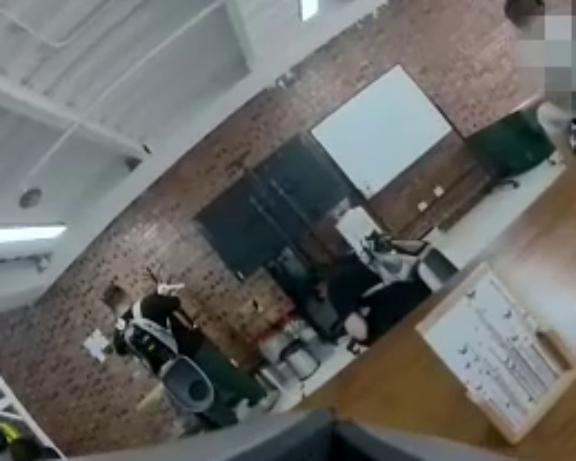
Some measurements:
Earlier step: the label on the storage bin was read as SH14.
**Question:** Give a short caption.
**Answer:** A tilted view of a workshop-like room with people in dark clothes near a counter.

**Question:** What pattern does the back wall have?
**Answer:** Brick

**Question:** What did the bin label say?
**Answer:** SH14

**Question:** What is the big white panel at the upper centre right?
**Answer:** A whiteboard

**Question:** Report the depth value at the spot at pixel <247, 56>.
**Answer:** about 329 centimetres

